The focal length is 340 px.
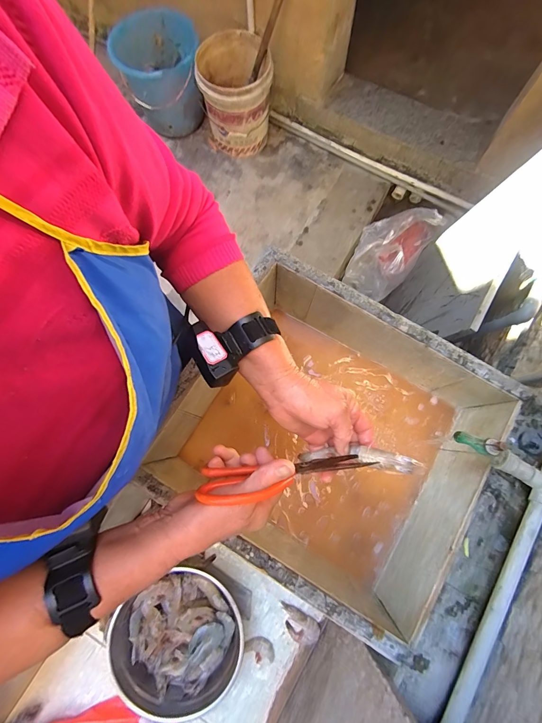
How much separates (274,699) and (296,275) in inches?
30.43

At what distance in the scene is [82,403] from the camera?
0.737 ft

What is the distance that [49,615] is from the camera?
0.860 ft

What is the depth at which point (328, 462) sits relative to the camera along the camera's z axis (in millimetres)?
369

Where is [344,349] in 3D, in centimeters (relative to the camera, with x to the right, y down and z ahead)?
(15.8, -2.6, 72.5)

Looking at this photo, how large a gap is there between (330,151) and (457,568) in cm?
167.0

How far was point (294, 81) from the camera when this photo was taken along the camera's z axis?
56.16 inches

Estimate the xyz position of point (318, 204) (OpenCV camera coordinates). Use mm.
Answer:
(217, -712, 1529)

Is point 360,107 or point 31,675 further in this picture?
point 360,107

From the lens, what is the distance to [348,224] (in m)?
1.489

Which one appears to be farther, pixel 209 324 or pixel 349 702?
pixel 349 702

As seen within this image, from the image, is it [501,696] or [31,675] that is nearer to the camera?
[501,696]

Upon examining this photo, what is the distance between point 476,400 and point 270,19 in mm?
1546

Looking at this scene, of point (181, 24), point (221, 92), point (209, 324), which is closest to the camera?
point (209, 324)

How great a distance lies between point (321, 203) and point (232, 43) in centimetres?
70.5

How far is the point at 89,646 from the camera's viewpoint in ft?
2.031

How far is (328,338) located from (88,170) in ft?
1.943

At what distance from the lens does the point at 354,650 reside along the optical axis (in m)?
0.524

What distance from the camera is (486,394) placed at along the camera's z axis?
0.585 m

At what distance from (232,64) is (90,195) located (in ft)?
5.391

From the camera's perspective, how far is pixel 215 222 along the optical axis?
1.188 ft

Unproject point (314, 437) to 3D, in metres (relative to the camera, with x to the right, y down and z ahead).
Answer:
(0.052, 0.091, 0.402)

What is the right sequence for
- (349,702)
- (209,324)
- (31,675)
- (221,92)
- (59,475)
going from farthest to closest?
1. (221,92)
2. (31,675)
3. (349,702)
4. (209,324)
5. (59,475)
